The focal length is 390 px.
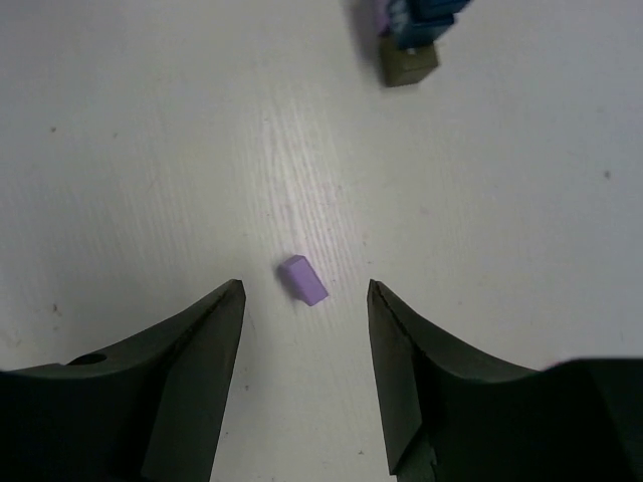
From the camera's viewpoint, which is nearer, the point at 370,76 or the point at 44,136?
the point at 44,136

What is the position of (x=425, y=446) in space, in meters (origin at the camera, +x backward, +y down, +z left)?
(-0.069, 0.035, -0.018)

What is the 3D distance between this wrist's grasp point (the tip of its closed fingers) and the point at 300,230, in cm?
12.9

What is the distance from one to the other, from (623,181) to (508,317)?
16.5cm

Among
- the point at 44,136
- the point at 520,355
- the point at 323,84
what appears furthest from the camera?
the point at 520,355

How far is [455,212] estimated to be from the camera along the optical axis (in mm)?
304

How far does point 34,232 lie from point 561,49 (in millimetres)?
417

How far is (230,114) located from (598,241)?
1.052 ft

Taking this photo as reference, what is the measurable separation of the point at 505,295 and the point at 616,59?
232 mm

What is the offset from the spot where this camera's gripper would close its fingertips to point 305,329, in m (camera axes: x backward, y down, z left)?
(-0.126, 0.041, 0.005)

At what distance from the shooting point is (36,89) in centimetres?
23.6

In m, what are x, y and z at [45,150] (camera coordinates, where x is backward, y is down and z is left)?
(-0.237, -0.059, 0.168)

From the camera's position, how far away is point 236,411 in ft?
0.868

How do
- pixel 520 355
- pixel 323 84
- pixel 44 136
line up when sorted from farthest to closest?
pixel 520 355, pixel 323 84, pixel 44 136

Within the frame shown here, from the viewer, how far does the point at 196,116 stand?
0.846 ft

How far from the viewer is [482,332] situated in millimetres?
310

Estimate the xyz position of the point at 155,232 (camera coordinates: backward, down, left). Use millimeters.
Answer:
(-252, -9, 107)

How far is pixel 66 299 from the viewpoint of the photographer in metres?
0.240

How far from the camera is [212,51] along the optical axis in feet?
0.853

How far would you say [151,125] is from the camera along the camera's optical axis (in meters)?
0.251

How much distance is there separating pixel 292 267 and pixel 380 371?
0.438 ft

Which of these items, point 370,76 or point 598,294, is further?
point 598,294

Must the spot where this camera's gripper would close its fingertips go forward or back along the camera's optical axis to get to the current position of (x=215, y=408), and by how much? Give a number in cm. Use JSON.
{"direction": "back", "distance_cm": 3.8}

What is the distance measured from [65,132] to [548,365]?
1.296 ft

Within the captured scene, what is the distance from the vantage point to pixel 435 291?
0.983ft

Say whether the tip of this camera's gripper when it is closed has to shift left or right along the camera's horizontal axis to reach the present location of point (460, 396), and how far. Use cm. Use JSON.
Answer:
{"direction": "right", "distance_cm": 2.5}

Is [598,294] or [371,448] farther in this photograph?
[598,294]
